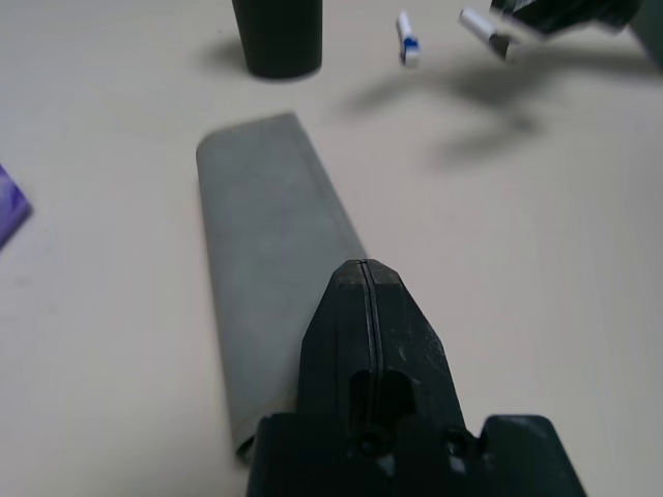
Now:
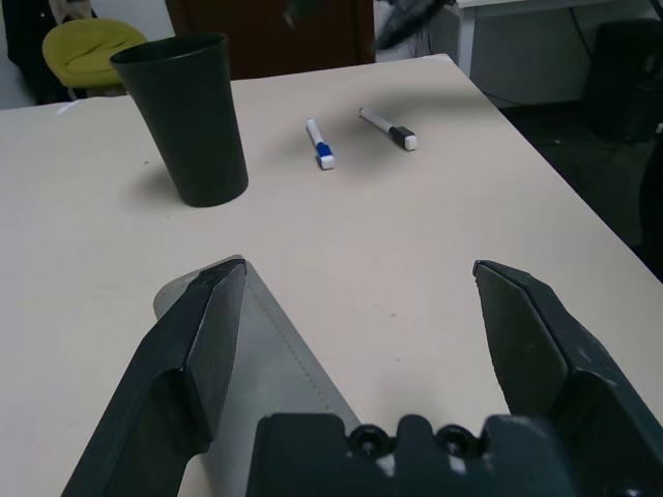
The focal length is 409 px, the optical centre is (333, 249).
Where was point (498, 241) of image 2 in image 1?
[595, 167]
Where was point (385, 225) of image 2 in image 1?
[464, 129]
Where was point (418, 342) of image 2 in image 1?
[473, 248]
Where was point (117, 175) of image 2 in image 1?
[189, 40]
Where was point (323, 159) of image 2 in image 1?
[408, 55]
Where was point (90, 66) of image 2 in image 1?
out of view
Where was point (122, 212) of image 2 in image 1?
[187, 74]
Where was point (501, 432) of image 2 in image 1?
on the gripper
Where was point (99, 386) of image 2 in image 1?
[131, 223]
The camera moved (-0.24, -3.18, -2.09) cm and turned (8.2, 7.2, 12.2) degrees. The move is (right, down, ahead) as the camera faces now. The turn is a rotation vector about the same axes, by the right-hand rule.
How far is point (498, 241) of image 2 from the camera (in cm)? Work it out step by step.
Match in image 1: (595, 167)
Lens distortion: small
With the camera's turn undone = (595, 167) rotated by (-8.2, -7.2, -12.2) degrees = (508, 186)
Shift in y = 186 - 241 = -55 px
Pixels from centre = 186 - 249 = -63 px
Depth = (focal length * move down - pixels from centre * move ahead) / shift = (409 * (-3.18) - (-63) * (-2.09)) / (-55) = (-1300.62 - 131.67) / (-55) = -1432.29 / (-55) = 26.0 cm
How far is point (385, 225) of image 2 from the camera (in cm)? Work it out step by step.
Match in image 1: (464, 129)
Lens distortion: small
With the camera's turn undone = (464, 129) rotated by (-8.2, -7.2, -12.2) degrees = (386, 175)
Shift in y = 175 - 225 = -50 px
Pixels from centre = 175 - 249 = -74 px
Depth = (focal length * move down - pixels from centre * move ahead) / shift = (409 * (-3.18) - (-74) * (-2.09)) / (-50) = (-1300.62 - 154.66) / (-50) = -1455.28 / (-50) = 29.1 cm
